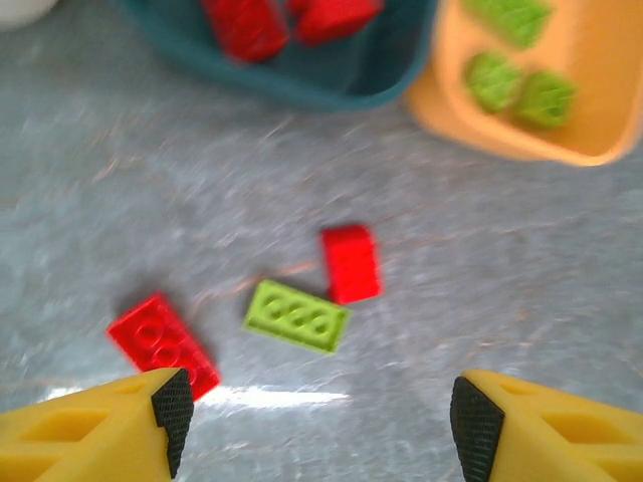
Leave the leftmost of the two items and take the other. Which one gets taken, the red oblong lego at pixel [151, 333] or the green lego at pixel [284, 313]?
Answer:
The green lego.
If a spotlight sweeping sideways lit the green lego at pixel [284, 313] first and then the red oblong lego at pixel [151, 333], which way was it moving, left or right?
Answer:
Left.
